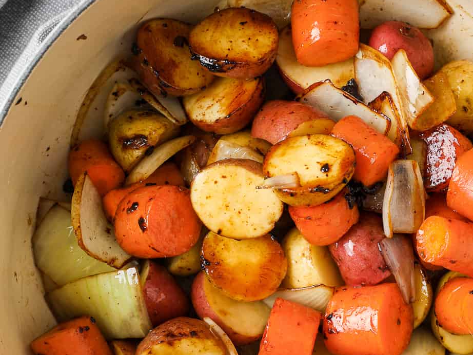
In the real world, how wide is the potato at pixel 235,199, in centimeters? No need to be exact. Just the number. 3
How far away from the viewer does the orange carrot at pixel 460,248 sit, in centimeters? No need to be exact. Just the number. 42
